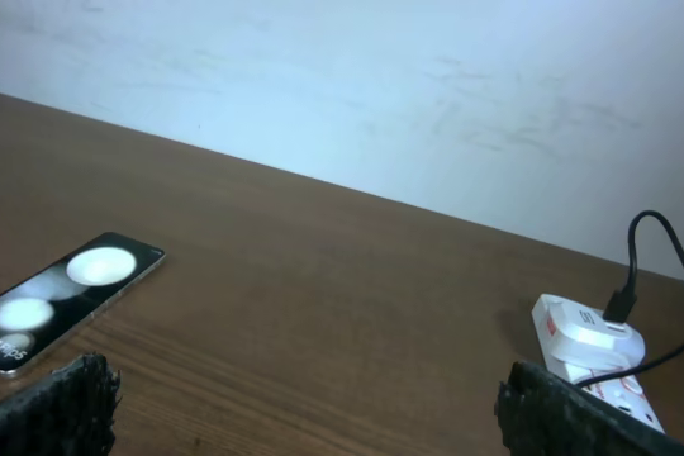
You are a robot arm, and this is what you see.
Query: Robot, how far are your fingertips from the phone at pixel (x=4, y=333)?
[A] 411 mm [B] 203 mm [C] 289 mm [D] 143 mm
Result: [C] 289 mm
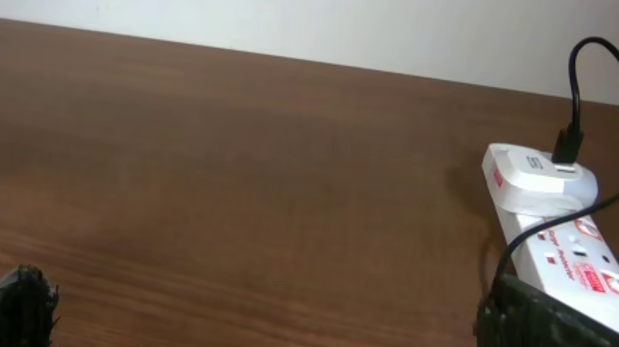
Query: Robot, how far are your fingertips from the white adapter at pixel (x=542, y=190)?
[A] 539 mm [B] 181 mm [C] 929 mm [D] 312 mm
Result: [D] 312 mm
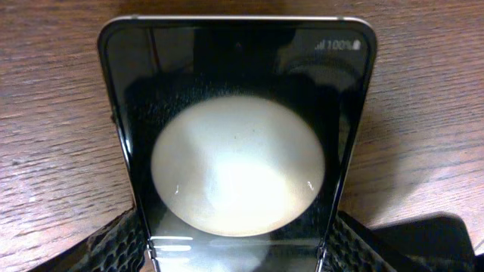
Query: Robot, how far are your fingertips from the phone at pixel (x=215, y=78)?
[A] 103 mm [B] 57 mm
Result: [B] 57 mm
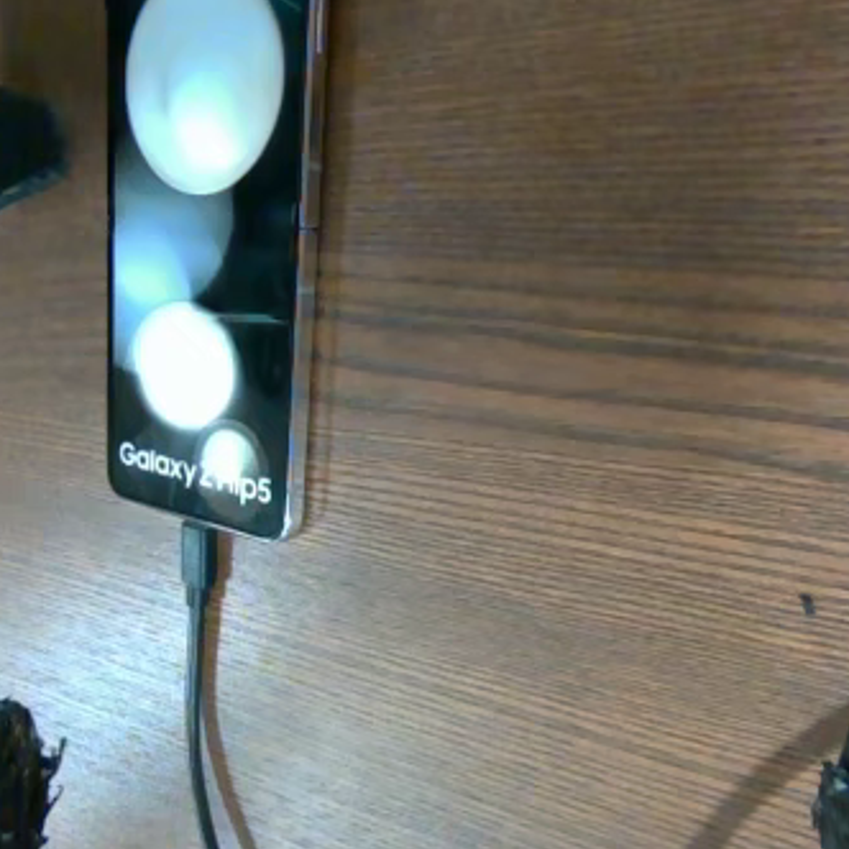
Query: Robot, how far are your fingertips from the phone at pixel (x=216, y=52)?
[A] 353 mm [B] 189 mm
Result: [B] 189 mm
